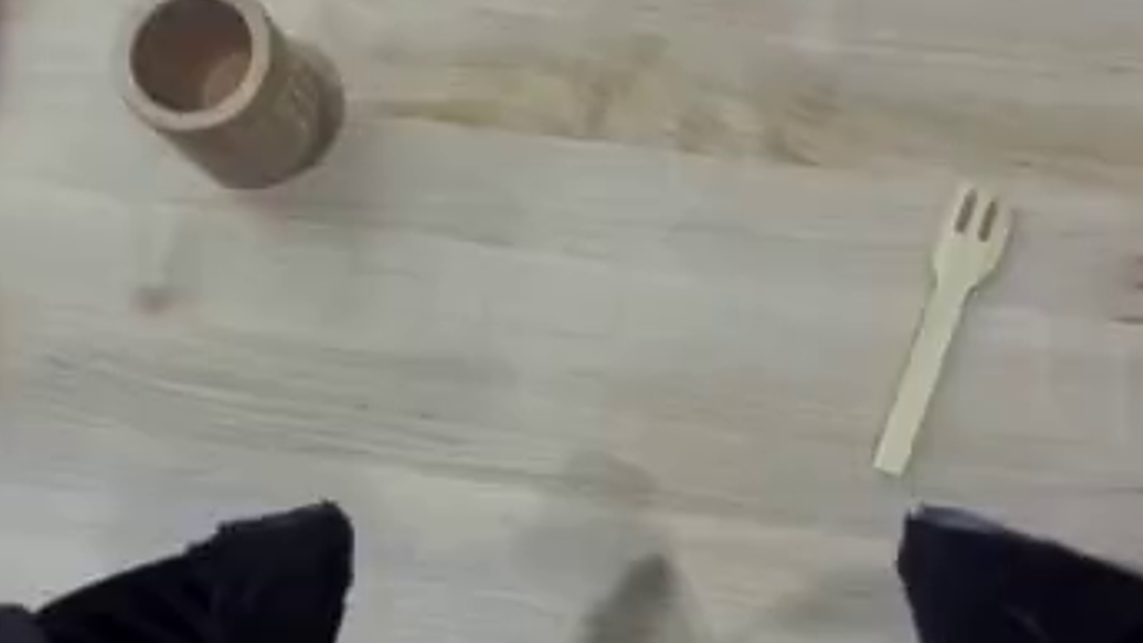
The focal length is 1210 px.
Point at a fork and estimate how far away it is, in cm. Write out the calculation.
Location: (979, 223)
Edges: (882, 468), (991, 194)
Apparent size = √((991 − 882)² + (468 − 194)²) = 295 px
Actual size ≈ 11.1 cm
Distance = focal length × actual size ÷ apparent size = 1210 × 11.1 ÷ 295 = 45.5 cm
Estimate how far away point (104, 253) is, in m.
0.48
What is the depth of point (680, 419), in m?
0.45
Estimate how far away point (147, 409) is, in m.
0.47
